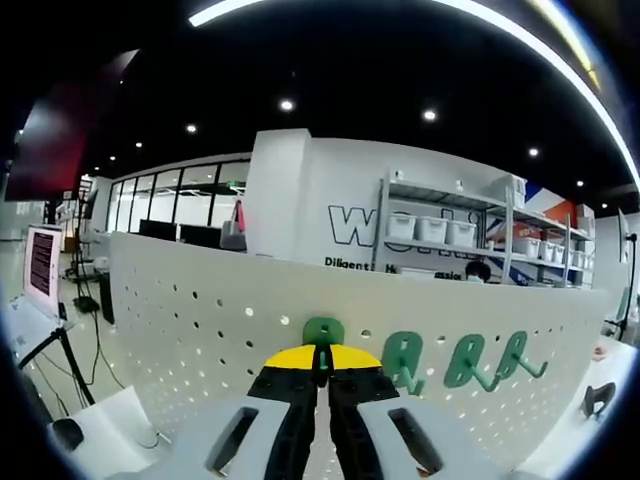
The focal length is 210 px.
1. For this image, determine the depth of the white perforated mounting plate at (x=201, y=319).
5.5 inches or so.
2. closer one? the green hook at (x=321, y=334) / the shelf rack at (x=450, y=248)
The green hook, by the look of it.
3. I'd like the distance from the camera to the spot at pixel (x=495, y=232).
The camera is 84.6 inches from the spot at pixel (x=495, y=232).
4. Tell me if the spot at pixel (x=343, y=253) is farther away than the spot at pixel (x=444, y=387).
yes
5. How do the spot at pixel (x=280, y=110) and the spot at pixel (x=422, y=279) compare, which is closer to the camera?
Closer: the spot at pixel (x=422, y=279)
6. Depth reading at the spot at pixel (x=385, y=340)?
I'd estimate 4.6 inches.
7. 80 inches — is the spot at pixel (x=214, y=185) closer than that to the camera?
no
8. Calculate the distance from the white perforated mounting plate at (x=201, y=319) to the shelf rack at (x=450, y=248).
Roughly 84.2 inches.
